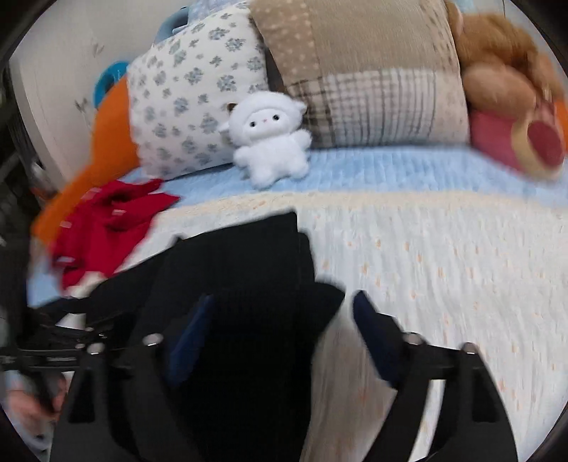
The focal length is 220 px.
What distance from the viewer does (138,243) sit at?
1.074 feet

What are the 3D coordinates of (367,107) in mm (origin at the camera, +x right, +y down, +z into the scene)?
(133, -205, 289)

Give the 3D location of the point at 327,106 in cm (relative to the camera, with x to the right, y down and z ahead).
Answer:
(6.9, -21.1, 31.1)

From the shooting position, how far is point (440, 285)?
159mm

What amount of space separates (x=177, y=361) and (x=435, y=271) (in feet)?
0.694

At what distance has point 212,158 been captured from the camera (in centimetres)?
41.8

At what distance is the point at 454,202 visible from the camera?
21.9 cm

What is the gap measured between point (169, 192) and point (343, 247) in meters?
0.405

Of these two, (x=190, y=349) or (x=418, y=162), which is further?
(x=418, y=162)

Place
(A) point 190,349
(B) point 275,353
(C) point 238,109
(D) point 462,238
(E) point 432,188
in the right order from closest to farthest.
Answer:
(A) point 190,349
(B) point 275,353
(D) point 462,238
(E) point 432,188
(C) point 238,109

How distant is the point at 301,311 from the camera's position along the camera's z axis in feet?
0.525

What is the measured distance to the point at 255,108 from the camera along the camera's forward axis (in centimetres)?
31.0

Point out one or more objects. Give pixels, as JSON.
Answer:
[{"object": "wall", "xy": [53, 89]}]

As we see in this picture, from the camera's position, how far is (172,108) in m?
0.344

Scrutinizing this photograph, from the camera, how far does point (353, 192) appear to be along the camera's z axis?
0.280 m

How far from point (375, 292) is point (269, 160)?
0.250 m

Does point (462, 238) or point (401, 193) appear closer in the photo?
point (462, 238)

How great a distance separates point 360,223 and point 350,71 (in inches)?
9.40
